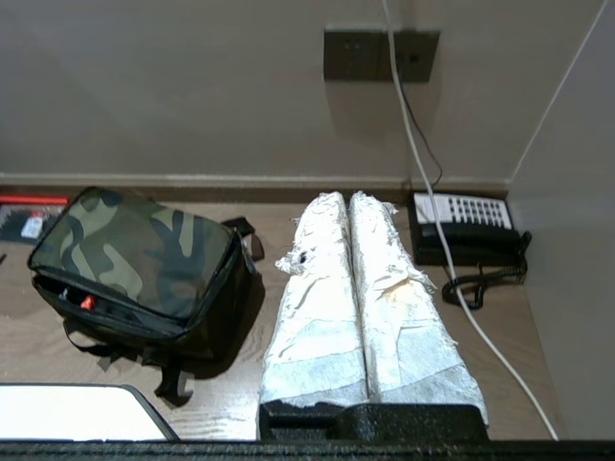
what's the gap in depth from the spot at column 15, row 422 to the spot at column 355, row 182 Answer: 44.4 cm.
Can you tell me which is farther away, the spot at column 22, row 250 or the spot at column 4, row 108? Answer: The spot at column 22, row 250.
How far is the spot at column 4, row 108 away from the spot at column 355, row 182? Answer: 69.3 cm.
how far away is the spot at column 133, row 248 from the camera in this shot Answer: 67.5 cm.
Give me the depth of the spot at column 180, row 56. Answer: 67.9 cm.
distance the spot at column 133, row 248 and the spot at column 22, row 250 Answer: 40.3 cm.
